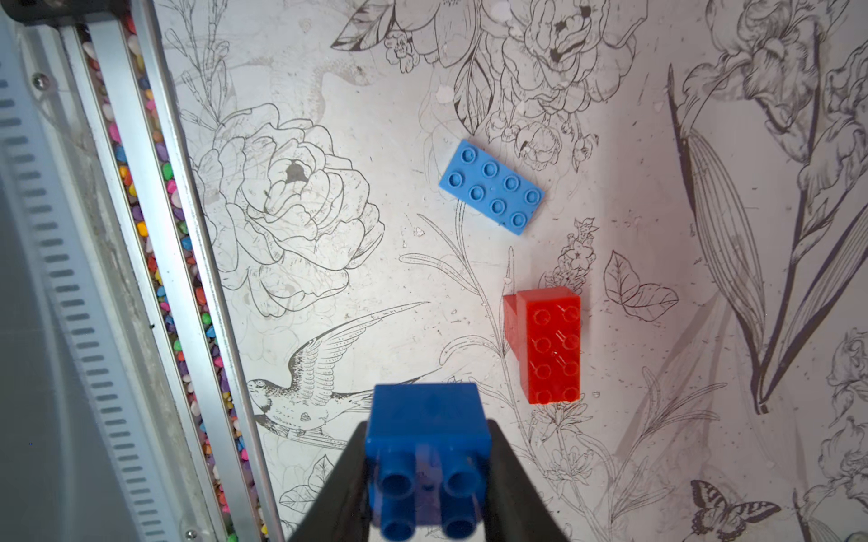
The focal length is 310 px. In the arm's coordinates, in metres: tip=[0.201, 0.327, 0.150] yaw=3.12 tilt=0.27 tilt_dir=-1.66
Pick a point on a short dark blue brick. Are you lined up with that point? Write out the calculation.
Short dark blue brick: at (425, 423)
Going straight down, the gripper lands at: (428, 439)
Gap right in the image: about -0.001 m
Gap up in the image: about 0.014 m
Image right, in the arm's axes = (cos(yaw), sin(yaw)) = (cos(3.12), sin(3.12)) = (-1.000, 0.022)
Image up, in the arm's axes = (-sin(yaw), cos(yaw)) = (-0.022, -1.000)
Move = gap right * image right + gap up * image up = -0.001 * (-1.000, 0.022) + 0.014 * (-0.022, -1.000) = (0.001, -0.014) m
Target = tip + move = (0.201, 0.327) + (0.001, -0.014) = (0.202, 0.313) m
Distance to move = sqrt(0.001^2 + (-0.014)^2) = 0.014 m
Lined up (within 0.02 m)? 0.014 < 0.02, so yes
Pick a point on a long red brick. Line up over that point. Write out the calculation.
Long red brick: at (551, 347)
Going straight down, the gripper lands at: (428, 439)
Gap right in the image: about 0.073 m
Gap up in the image: about -0.009 m, ignoring height (the point only appears above the landing spot because of the viewpoint)
Image right, in the arm's axes = (cos(yaw), sin(yaw)) = (cos(3.12), sin(3.12)) = (-1.000, 0.022)
Image up, in the arm's axes = (-sin(yaw), cos(yaw)) = (-0.022, -1.000)
Move = gap right * image right + gap up * image up = 0.073 * (-1.000, 0.022) + (-0.009) * (-0.022, -1.000) = (-0.073, 0.011) m
Target = tip + move = (0.201, 0.327) + (-0.073, 0.011) = (0.128, 0.338) m
Distance to move = sqrt((-0.073)^2 + 0.011^2) = 0.074 m
Lined up before moving (within 0.02 m)? 0.074 >= 0.02, so no
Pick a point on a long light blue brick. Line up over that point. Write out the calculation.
Long light blue brick: at (492, 187)
Going straight down, the gripper lands at: (428, 439)
Gap right in the image: about 0.043 m
Gap up in the image: about 0.077 m
Image right, in the arm's axes = (cos(yaw), sin(yaw)) = (cos(3.12), sin(3.12)) = (-1.000, 0.022)
Image up, in the arm's axes = (-sin(yaw), cos(yaw)) = (-0.022, -1.000)
Move = gap right * image right + gap up * image up = 0.043 * (-1.000, 0.022) + 0.077 * (-0.022, -1.000) = (-0.045, -0.076) m
Target = tip + move = (0.201, 0.327) + (-0.045, -0.076) = (0.156, 0.251) m
Distance to move = sqrt((-0.045)^2 + (-0.076)^2) = 0.088 m
Lined up before moving (within 0.02 m)? 0.088 >= 0.02, so no
